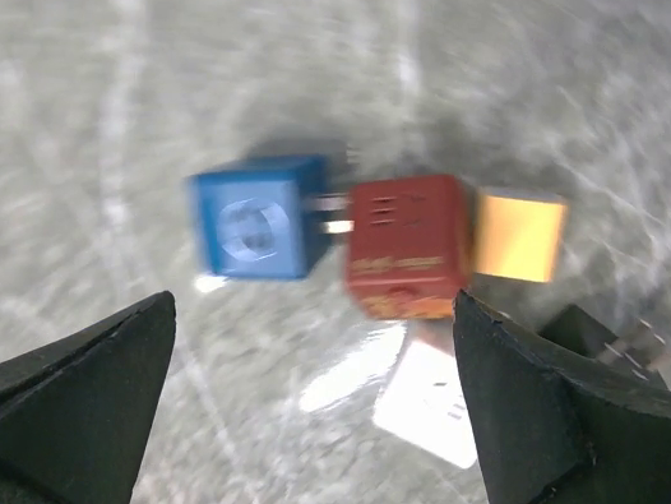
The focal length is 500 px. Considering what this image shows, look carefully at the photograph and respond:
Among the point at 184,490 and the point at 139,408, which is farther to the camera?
the point at 184,490

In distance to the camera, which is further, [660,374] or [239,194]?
[660,374]

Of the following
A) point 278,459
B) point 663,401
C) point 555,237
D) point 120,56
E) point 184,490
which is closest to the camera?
point 663,401

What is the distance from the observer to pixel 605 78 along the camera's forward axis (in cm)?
24.5

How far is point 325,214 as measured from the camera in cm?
28.7

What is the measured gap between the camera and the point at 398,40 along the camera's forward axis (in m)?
0.265

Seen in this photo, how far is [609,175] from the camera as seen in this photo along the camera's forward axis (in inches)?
10.18

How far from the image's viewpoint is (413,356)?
25.7 cm

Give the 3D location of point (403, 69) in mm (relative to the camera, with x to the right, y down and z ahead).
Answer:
(37, -99, 270)

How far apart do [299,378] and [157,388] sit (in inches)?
8.83

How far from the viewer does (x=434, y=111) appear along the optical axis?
0.272 meters

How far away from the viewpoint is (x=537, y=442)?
0.286 ft

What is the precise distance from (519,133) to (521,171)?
20 millimetres

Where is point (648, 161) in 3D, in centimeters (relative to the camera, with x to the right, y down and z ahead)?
(15.7, -4.6, 25.1)

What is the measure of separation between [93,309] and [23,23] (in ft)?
0.683

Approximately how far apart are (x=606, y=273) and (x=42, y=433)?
27.5 centimetres

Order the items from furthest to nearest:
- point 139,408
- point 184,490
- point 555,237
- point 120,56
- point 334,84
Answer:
point 184,490, point 120,56, point 334,84, point 555,237, point 139,408

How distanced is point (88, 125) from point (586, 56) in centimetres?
30.6

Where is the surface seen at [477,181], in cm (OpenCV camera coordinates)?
(7.9, -3.9, 27.8)

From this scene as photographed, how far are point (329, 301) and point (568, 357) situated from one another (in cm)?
23.9

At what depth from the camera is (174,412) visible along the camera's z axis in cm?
40.1

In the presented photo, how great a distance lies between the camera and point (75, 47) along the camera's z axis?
0.320 m
